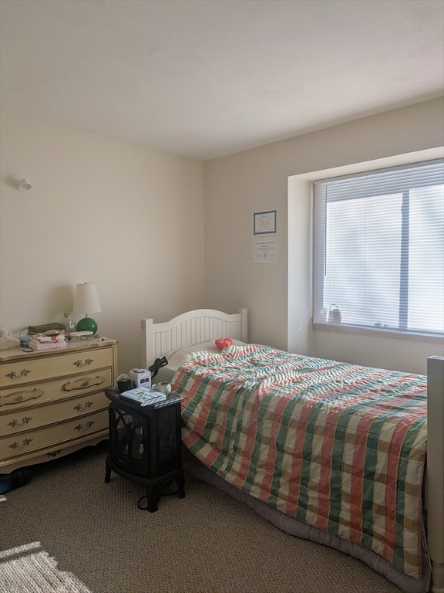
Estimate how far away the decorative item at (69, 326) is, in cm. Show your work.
Opposite edges: (65, 312), (70, 336)
True span: about 17.7 cm
Apparent span = sqrt((70 - 65)^2 + (336 - 312)^2) = 25 px
Focal length: about 410 px
Depth = focal length * true span / apparent span = 410 * 17.7 / 25 = 290.3 cm
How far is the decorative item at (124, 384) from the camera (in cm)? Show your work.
Opposite edges: (122, 373), (122, 393)
True span: about 12.6 cm
Apparent span = 393 - 373 = 20 px
Depth = focal length * true span / apparent span = 410 * 12.6 / 20 = 258.3 cm
